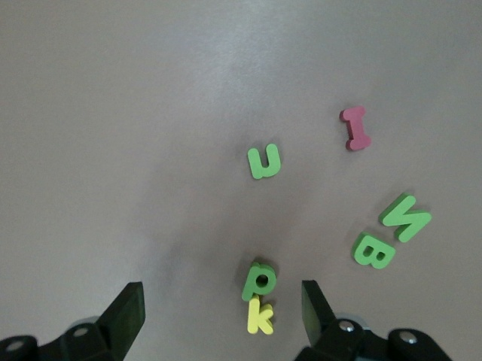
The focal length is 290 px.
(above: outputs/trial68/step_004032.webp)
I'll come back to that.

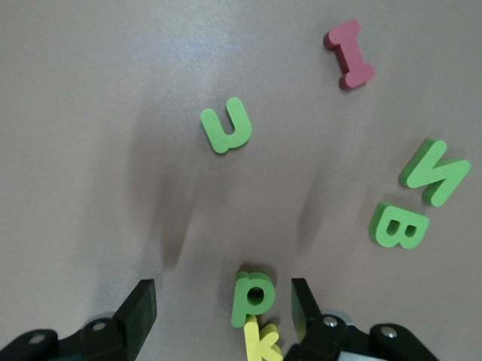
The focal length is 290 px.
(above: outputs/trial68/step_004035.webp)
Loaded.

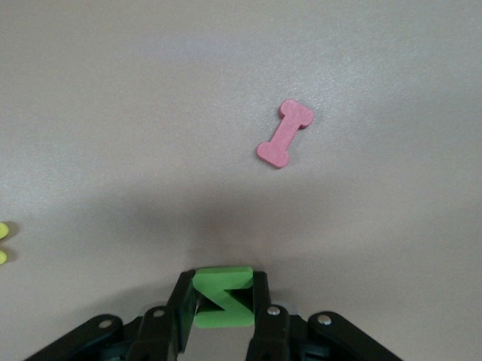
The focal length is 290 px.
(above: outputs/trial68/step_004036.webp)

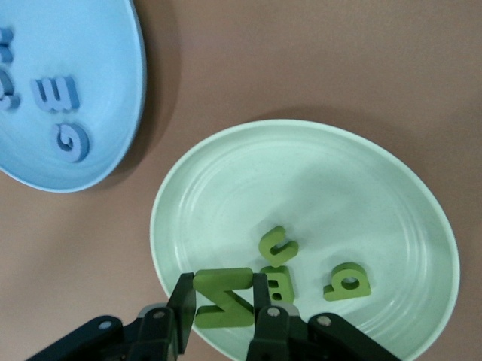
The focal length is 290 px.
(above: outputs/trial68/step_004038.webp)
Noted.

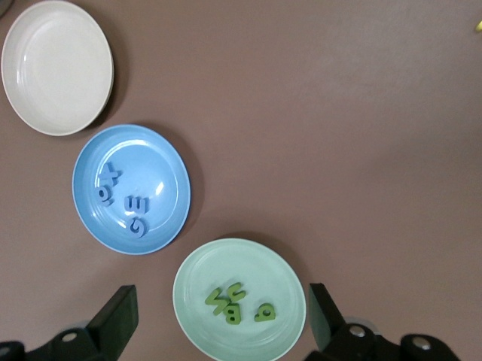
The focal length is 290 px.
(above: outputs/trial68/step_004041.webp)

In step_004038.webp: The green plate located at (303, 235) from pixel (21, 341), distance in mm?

416

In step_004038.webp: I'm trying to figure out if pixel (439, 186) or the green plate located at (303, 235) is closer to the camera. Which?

pixel (439, 186)

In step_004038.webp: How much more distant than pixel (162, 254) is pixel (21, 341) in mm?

158

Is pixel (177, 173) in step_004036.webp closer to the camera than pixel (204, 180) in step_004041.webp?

yes

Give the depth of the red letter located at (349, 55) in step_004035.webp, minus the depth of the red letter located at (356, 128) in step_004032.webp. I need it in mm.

-70

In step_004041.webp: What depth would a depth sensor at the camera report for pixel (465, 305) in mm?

385

